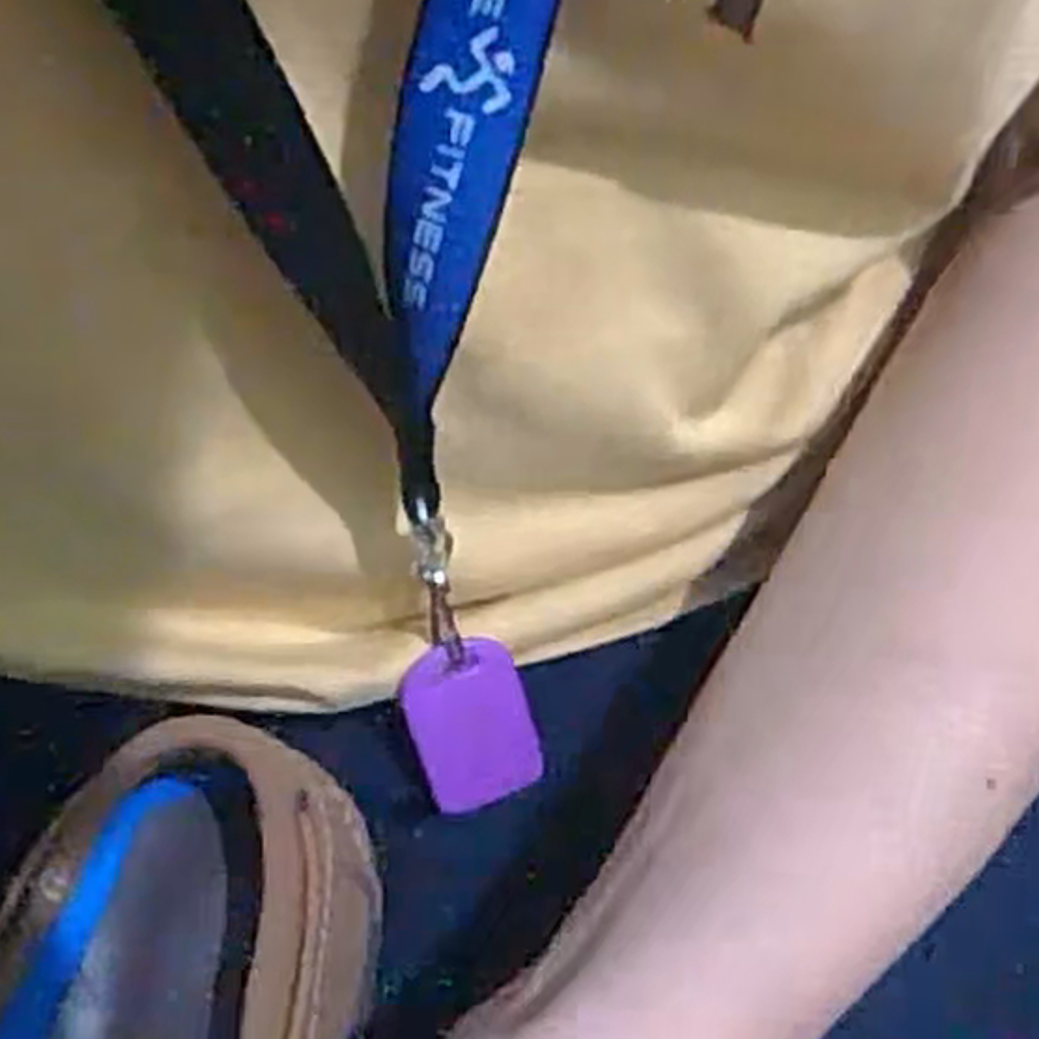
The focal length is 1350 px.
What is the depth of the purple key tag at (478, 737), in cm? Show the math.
Opposite edges: (444, 641), (498, 803)
Actual size ≈ 4.1 cm
Size in the image = √((498 - 444)² + (803 - 641)²) = 171 px
Depth = focal length · actual size / size in the image = 1350 · 4.1 / 171 = 32.4 cm
